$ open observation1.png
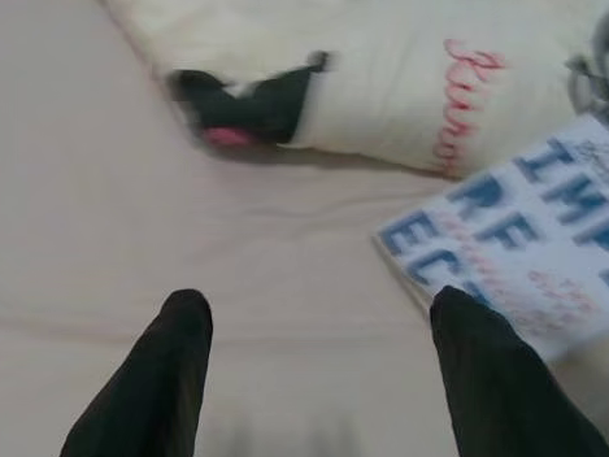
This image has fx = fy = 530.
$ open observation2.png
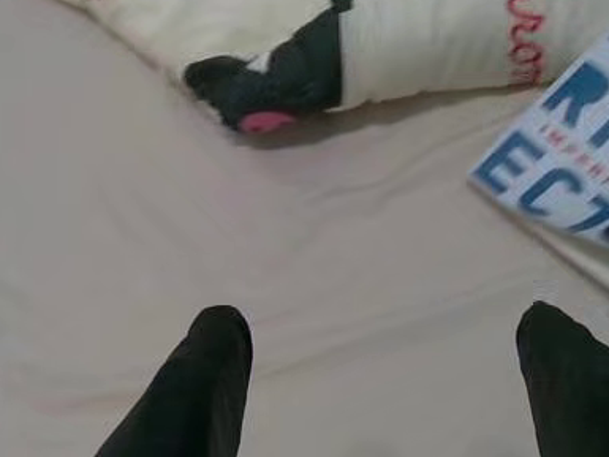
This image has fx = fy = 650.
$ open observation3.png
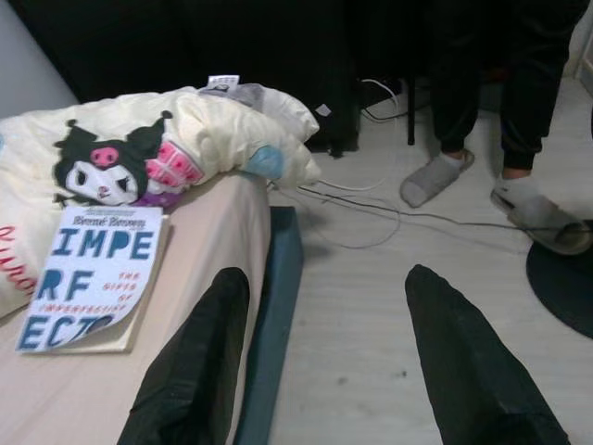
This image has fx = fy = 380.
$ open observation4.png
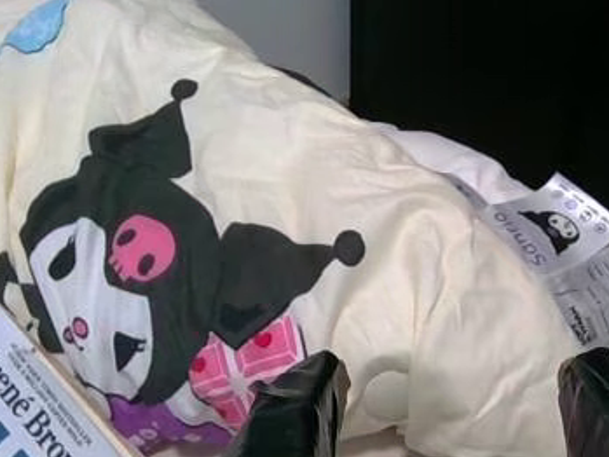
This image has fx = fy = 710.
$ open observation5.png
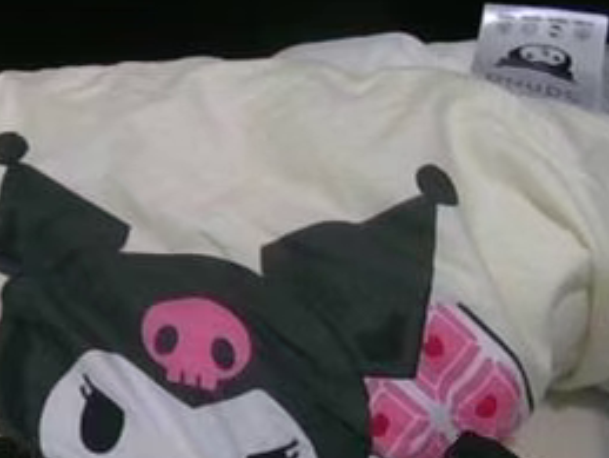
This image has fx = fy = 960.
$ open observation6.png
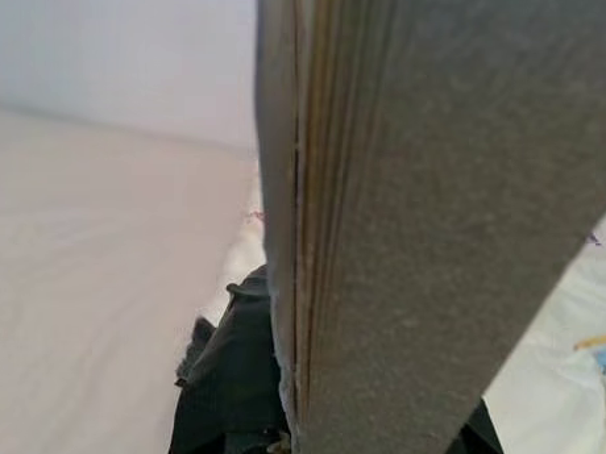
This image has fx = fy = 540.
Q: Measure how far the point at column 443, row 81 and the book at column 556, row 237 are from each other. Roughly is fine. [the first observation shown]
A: 14 centimeters
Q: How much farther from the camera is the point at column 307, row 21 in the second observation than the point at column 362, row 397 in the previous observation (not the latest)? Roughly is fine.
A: 7 centimeters
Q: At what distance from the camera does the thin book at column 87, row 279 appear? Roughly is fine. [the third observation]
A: 51 centimeters
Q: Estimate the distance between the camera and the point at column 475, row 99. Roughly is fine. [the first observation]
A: 41 centimeters
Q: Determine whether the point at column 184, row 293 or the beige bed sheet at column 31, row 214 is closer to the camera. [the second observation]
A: The point at column 184, row 293
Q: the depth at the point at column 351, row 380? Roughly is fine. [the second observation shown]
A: 37 centimeters
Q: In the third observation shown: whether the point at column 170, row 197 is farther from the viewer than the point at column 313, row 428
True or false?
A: False
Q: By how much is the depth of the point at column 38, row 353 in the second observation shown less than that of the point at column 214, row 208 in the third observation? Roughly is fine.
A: 16 centimeters
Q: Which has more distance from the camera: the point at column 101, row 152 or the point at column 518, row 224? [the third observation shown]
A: The point at column 518, row 224
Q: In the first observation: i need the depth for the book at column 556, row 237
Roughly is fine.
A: 40 centimeters
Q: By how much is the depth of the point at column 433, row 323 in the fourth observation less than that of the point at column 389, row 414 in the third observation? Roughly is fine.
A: 42 centimeters
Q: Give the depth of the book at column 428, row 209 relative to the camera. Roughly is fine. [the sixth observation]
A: 5 centimeters
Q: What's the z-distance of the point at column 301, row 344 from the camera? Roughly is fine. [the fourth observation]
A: 36 centimeters
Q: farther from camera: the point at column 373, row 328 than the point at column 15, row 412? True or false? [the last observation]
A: False
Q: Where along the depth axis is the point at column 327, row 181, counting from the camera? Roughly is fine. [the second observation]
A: 45 centimeters
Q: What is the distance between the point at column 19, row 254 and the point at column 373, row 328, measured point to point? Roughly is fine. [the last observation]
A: 66 centimeters
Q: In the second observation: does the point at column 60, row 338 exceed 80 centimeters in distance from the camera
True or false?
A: False
